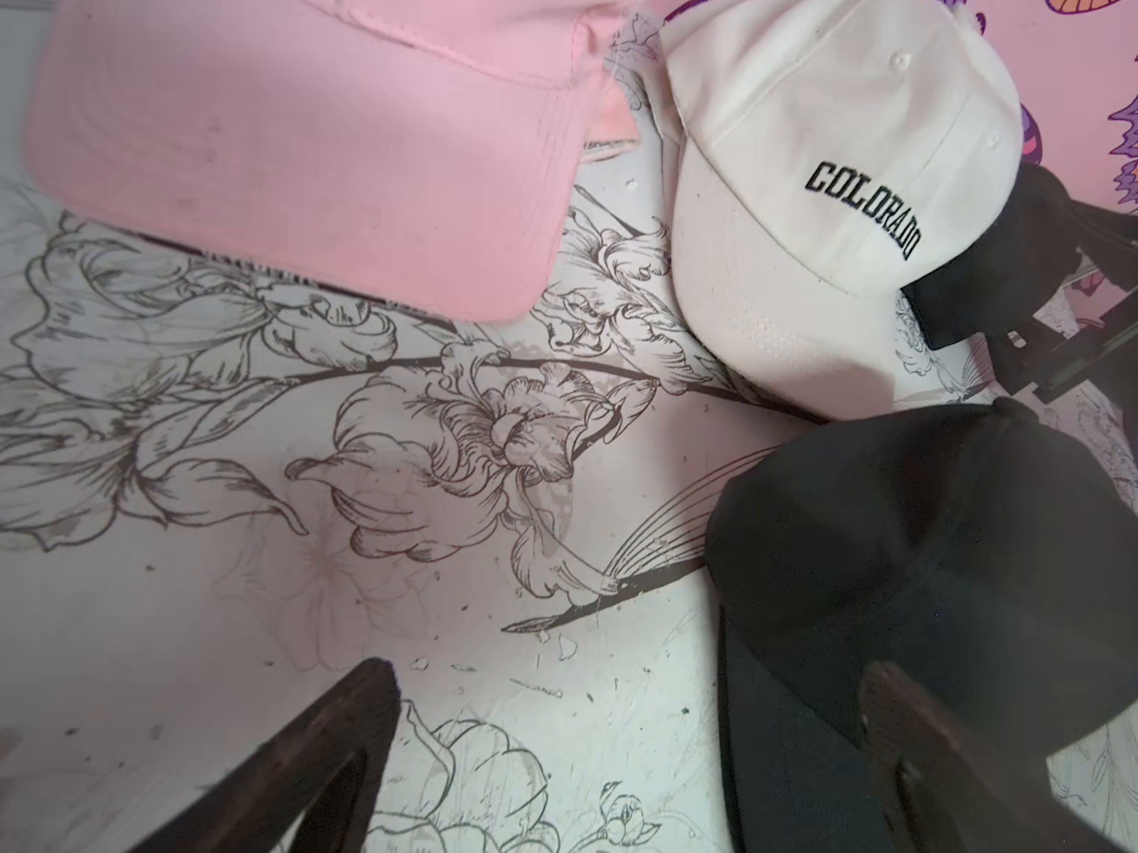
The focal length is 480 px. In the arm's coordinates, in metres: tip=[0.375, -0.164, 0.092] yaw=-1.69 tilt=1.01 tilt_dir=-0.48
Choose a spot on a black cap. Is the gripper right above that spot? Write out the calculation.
Black cap: at (936, 540)
Spot straight below the gripper: (512, 677)
Offset right in the image ≈ 0.100 m
Offset up in the image ≈ 0.035 m
Image right, in the arm's axes = (cos(yaw), sin(yaw)) = (cos(-1.69), sin(-1.69)) = (-0.119, -0.993)
Image up, in the arm's axes = (-sin(yaw), cos(yaw)) = (0.993, -0.119)
Move = offset right · image right + offset up · image up = 0.100 · (-0.119, -0.993) + 0.035 · (0.993, -0.119) = (0.023, -0.103) m
Target = tip + move = (0.375, -0.164) + (0.023, -0.103) = (0.398, -0.267) m
Distance to move = √(0.023² + (-0.103)²) = 0.106 m
Lined up (within 0.02 m)? 0.106 ≥ 0.02, so no
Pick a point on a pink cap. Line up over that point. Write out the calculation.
Pink cap: at (353, 143)
Spot straight below the gripper: (512, 677)
Offset right in the image ≈ -0.077 m
Offset up in the image ≈ 0.129 m
Image right, in the arm's axes = (cos(yaw), sin(yaw)) = (cos(-1.69), sin(-1.69)) = (-0.119, -0.993)
Image up, in the arm's axes = (-sin(yaw), cos(yaw)) = (0.993, -0.119)
Move = offset right · image right + offset up · image up = -0.077 · (-0.119, -0.993) + 0.129 · (0.993, -0.119) = (0.137, 0.061) m
Target = tip + move = (0.375, -0.164) + (0.137, 0.061) = (0.512, -0.103) m
Distance to move = √(0.137² + 0.061²) = 0.150 m
Lined up already (within 0.02 m)? 0.150 ≥ 0.02, so no
